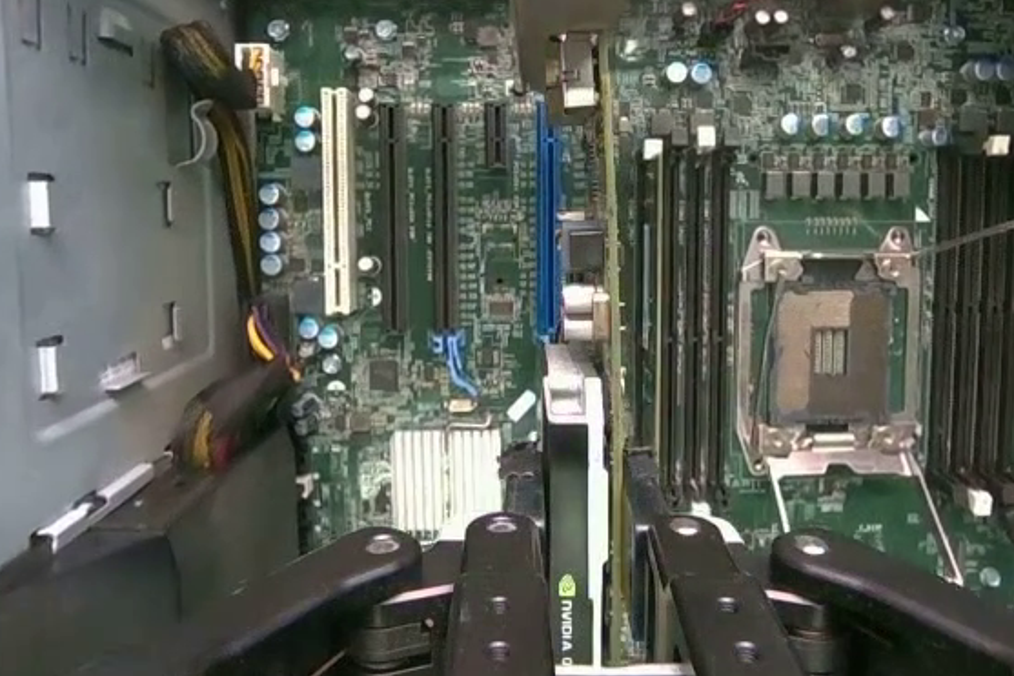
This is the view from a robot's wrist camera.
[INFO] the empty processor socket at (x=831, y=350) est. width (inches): 3
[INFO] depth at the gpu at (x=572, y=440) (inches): 5
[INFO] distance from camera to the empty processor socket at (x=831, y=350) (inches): 12
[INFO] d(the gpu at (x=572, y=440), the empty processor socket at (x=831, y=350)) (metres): 0.20
